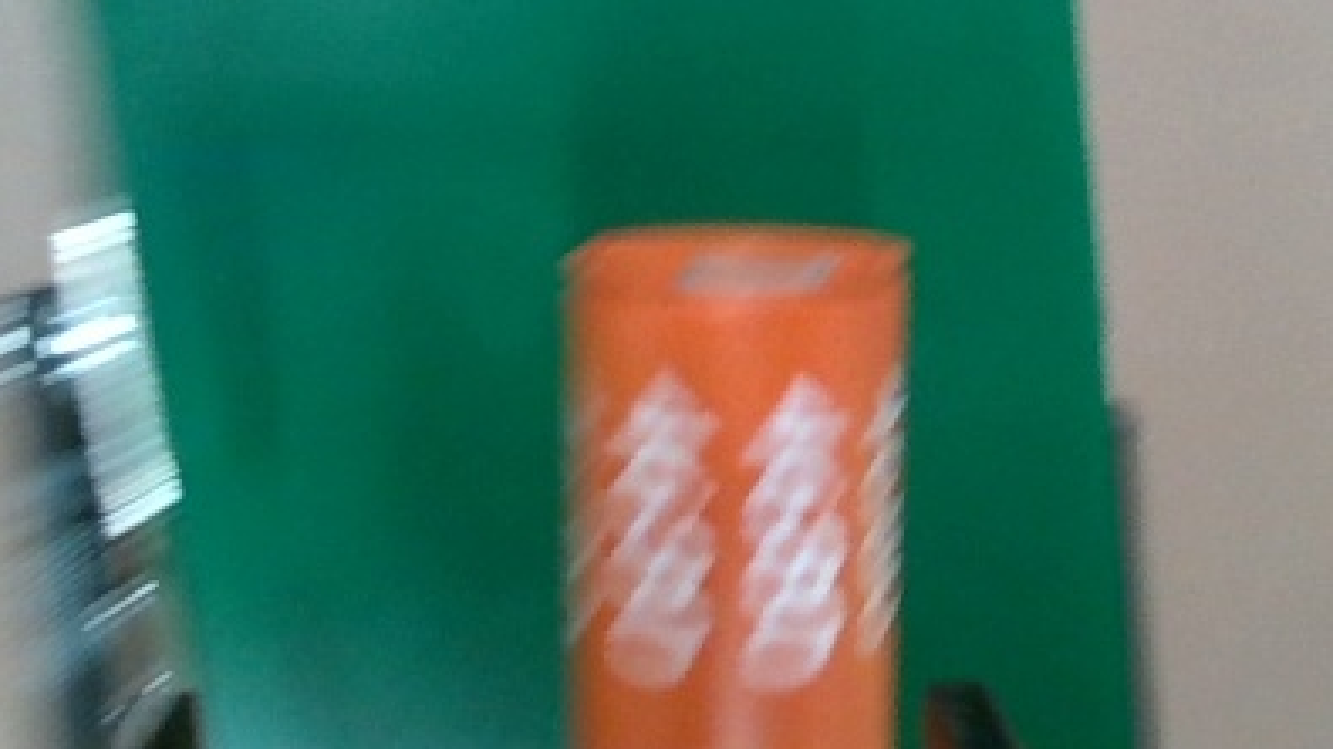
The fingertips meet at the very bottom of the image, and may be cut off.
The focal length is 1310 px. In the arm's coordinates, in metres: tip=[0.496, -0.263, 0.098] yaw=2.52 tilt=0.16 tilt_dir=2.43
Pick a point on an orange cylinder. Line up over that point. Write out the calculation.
Orange cylinder: at (723, 555)
Going straight down, the gripper lands at: (566, 707)
Offset right in the image: about 0.018 m
Offset up in the image: about 0.024 m
Image right, in the arm's axes = (cos(yaw), sin(yaw)) = (cos(2.52), sin(2.52)) = (-0.813, 0.582)
Image up, in the arm's axes = (-sin(yaw), cos(yaw)) = (-0.582, -0.813)
Move = offset right * image right + offset up * image up = 0.018 * (-0.813, 0.582) + 0.024 * (-0.582, -0.813) = (-0.029, -0.009) m
Target = tip + move = (0.496, -0.263) + (-0.029, -0.009) = (0.467, -0.272) m
Distance to move = sqrt((-0.029)^2 + (-0.009)^2) = 0.030 m
Already lined up (within 0.02 m)? 0.030 >= 0.02, so no
